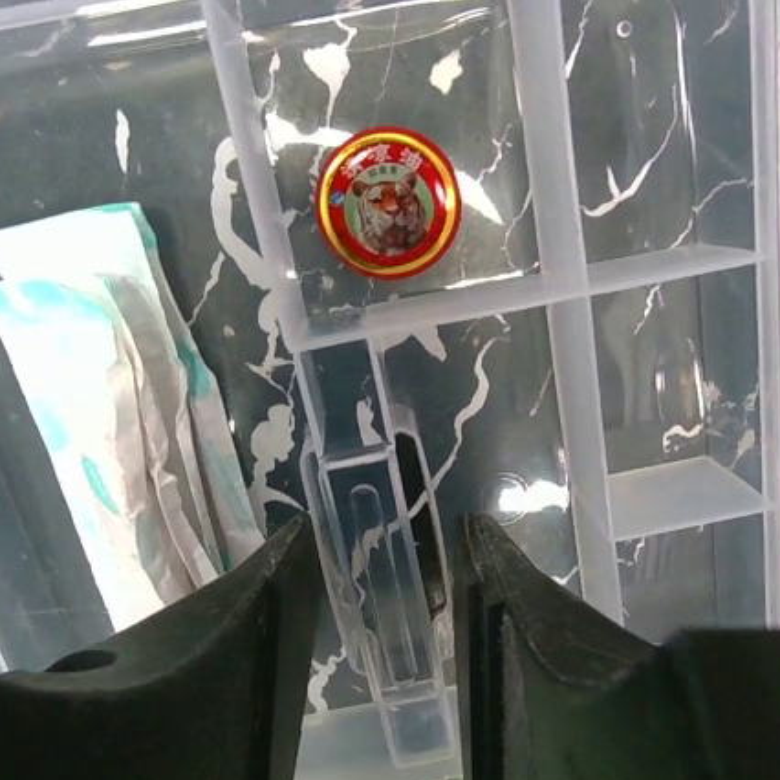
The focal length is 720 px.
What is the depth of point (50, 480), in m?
0.15
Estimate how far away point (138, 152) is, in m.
0.13
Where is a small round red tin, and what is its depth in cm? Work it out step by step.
Location: (390, 200)
Opposite edges: (389, 127), (389, 277)
Size in pixels = 277 − 127 = 150 px
True size ≈ 2.5 cm
Distance from the camera = focal length × true size / size in pixels = 720 × 2.5 / 150 = 12.0 cm
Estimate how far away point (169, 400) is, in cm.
13.2
